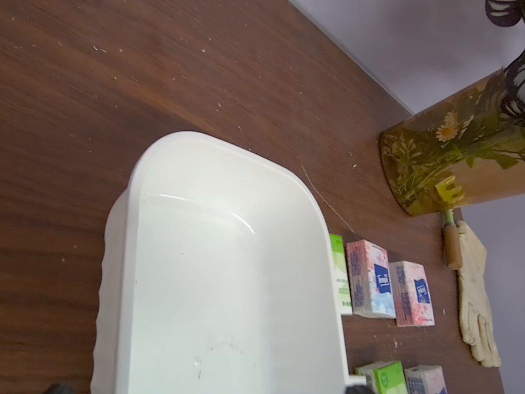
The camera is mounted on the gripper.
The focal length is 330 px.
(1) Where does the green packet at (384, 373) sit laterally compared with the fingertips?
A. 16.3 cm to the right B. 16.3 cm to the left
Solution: A
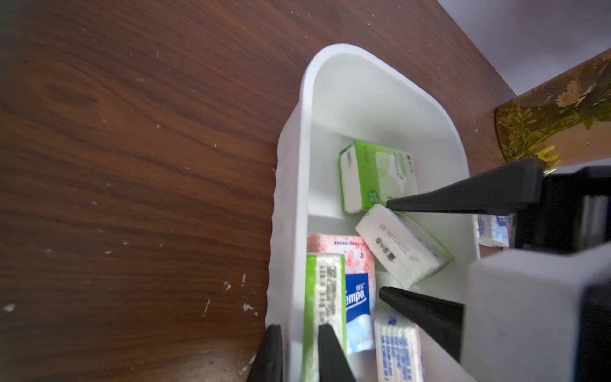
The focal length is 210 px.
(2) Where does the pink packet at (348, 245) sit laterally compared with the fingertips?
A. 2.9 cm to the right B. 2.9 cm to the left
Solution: A
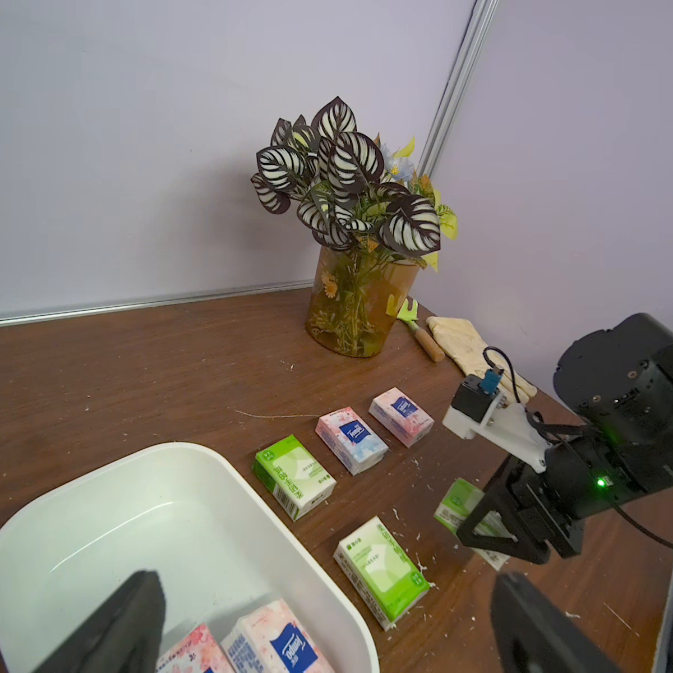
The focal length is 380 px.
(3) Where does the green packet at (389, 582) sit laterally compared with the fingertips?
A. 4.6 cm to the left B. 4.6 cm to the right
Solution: B
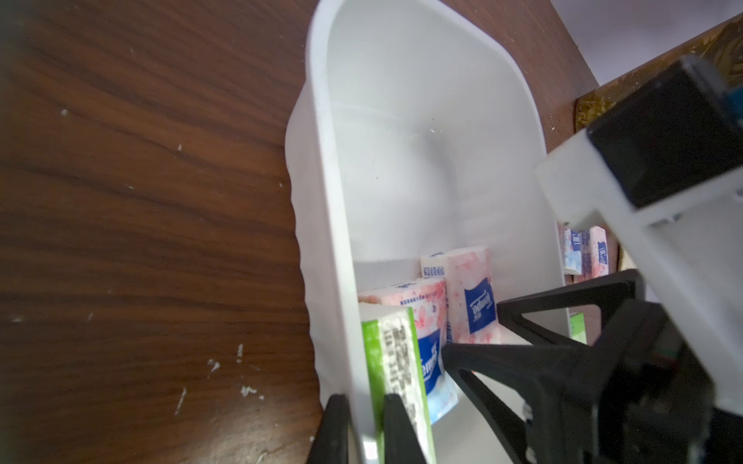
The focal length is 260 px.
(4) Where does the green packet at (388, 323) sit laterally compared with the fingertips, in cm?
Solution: 0.6 cm to the right
